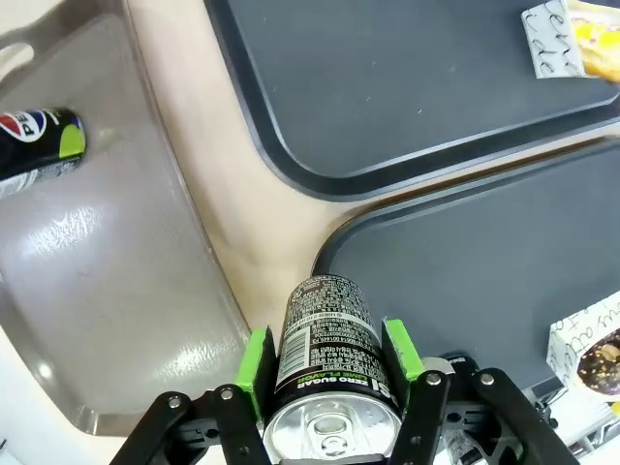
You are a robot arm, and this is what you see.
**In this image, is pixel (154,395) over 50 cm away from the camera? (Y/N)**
N.

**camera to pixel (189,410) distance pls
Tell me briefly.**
Estimated at 9.1 cm.

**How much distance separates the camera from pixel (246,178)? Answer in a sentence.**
That's 23.1 cm.

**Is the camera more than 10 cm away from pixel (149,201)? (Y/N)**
Y.

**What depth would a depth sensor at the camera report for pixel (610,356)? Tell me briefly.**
Estimated at 22.8 cm.

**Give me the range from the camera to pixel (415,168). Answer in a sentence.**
Pixel (415,168) sits about 22.5 cm away.

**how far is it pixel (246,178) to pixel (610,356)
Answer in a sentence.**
My estimate is 35.0 cm.

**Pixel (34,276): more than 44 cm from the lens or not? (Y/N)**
N.

